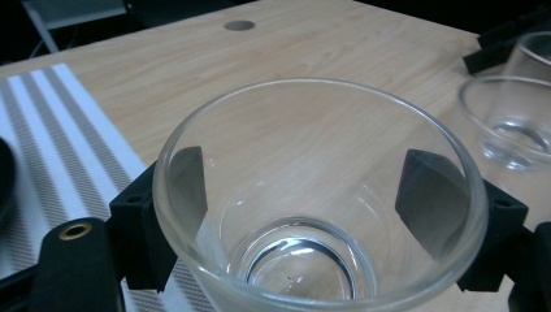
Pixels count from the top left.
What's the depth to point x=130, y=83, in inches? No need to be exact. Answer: 12 inches.
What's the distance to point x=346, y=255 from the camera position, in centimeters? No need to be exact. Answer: 13 centimeters.
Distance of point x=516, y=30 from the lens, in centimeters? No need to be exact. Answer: 33 centimeters.
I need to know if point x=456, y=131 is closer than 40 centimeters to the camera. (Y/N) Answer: Y.
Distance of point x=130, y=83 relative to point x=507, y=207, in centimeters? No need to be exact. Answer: 35 centimeters.
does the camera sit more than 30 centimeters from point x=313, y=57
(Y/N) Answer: Y.
